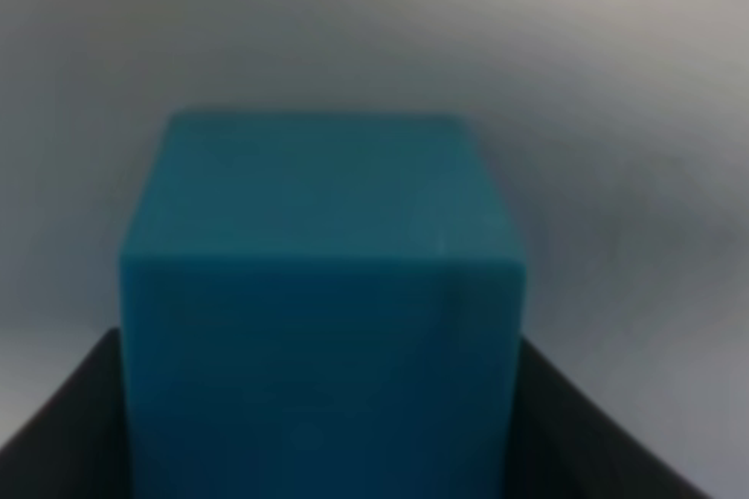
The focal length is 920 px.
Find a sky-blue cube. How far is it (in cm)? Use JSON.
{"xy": [319, 301], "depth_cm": 9.5}
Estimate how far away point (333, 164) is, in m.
0.115
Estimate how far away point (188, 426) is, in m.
0.099
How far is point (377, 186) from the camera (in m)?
0.109
